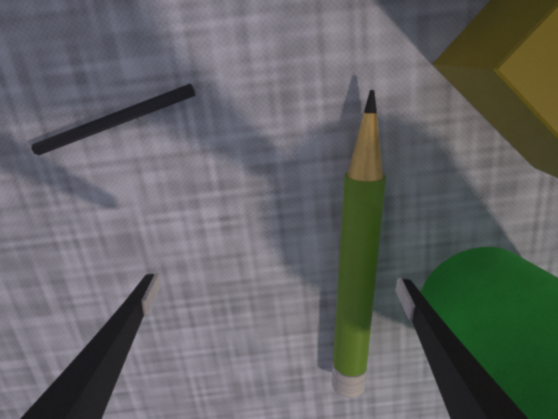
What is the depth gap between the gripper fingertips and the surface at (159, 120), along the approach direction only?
Approx. 38 mm

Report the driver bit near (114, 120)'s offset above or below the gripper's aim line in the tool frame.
Up by 54 mm

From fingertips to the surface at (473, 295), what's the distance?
Approx. 79 mm

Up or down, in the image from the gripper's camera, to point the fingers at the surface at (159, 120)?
Up

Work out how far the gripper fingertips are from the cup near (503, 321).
Approx. 80 mm

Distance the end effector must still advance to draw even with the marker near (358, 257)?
Approx. 22 mm

